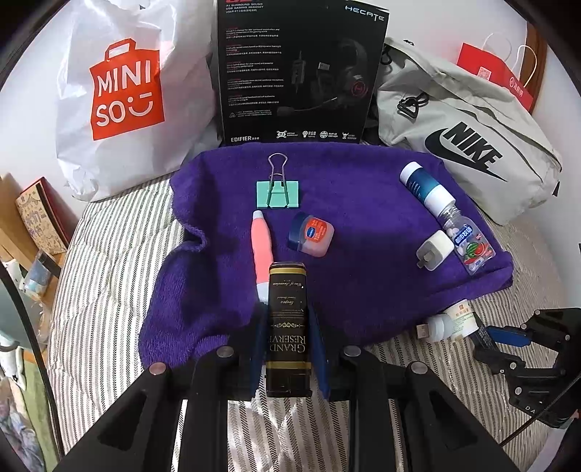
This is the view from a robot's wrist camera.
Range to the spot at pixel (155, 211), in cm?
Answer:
It's roughly 22.0 cm from the lens.
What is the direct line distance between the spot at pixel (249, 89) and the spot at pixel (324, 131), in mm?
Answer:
I'd say 126 mm.
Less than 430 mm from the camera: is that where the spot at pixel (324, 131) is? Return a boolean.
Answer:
true
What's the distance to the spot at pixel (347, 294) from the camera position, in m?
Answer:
It's roughly 0.172 m from the lens.
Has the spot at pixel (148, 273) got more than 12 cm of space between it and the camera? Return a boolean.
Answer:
true
